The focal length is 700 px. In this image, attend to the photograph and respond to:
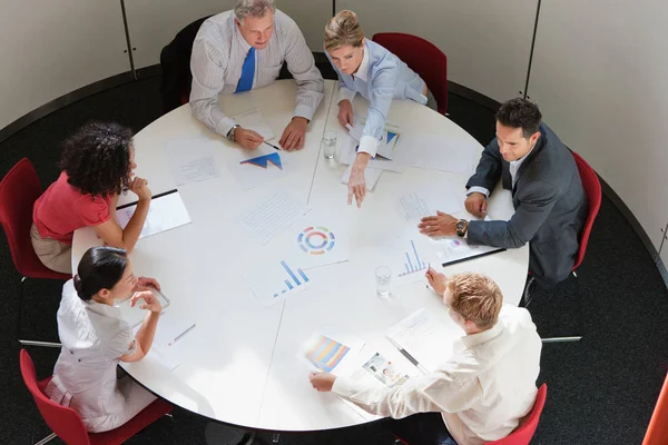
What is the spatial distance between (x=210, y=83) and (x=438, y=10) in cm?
204

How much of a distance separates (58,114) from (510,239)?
11.4 feet

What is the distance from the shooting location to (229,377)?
2.65 m

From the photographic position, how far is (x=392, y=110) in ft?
12.5

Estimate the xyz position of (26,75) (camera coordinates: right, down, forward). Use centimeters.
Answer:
(-207, -99, 473)

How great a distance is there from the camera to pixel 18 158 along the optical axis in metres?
4.72

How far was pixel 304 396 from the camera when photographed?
8.55ft

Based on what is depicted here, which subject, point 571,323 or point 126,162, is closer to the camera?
point 126,162

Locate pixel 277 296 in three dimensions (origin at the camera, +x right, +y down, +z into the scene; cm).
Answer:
(-23, 31, 292)

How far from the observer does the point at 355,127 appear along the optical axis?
12.1 ft

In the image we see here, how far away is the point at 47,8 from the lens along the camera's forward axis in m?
4.62

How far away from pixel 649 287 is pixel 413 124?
1709 millimetres

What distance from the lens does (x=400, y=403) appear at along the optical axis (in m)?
2.48

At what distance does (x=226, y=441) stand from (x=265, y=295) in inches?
34.2

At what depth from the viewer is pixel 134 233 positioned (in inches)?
120

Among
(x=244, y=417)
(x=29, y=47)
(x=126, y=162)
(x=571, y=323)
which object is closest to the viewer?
(x=244, y=417)

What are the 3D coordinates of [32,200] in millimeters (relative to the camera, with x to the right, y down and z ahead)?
(-1484, -107, 3465)

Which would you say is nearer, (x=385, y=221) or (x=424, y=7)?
(x=385, y=221)

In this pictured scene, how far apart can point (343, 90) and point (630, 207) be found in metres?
1.98

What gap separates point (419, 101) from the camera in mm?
3879

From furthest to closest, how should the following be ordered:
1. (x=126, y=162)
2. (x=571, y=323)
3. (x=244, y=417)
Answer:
(x=571, y=323) > (x=126, y=162) > (x=244, y=417)

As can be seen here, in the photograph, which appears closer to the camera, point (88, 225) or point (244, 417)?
point (244, 417)

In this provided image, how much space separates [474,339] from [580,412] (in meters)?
1.50
